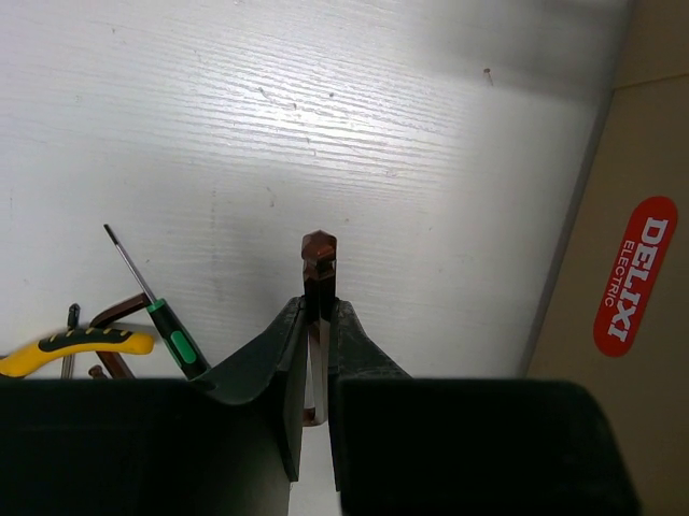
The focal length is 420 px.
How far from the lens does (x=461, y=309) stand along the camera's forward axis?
266mm

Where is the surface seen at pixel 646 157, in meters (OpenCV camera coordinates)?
(0.151, -0.051, 0.203)

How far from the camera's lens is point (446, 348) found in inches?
10.70

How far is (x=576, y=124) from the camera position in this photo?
246 millimetres

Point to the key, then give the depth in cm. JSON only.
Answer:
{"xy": [319, 257], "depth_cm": 12.2}

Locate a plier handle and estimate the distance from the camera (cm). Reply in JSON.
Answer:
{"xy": [78, 344], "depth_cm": 22.2}

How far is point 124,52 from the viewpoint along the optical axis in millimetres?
210

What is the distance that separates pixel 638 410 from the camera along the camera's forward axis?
0.18m

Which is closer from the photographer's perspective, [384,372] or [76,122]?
[384,372]

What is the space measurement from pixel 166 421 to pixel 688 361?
20.2 cm

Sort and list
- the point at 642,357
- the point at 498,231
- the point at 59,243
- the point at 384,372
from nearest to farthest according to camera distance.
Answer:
the point at 384,372
the point at 642,357
the point at 59,243
the point at 498,231

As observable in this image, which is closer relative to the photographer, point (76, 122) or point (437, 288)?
point (76, 122)

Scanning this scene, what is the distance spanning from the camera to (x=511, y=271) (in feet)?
0.87

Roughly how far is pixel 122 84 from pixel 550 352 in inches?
11.11

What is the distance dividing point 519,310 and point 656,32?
0.538 feet

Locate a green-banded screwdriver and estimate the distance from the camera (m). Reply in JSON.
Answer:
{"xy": [167, 323], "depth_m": 0.238}

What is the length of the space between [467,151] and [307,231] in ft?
0.34

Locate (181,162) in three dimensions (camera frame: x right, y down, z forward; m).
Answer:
(-0.083, -0.053, 0.226)

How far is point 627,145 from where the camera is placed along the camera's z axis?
0.711 ft

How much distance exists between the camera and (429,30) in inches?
8.84
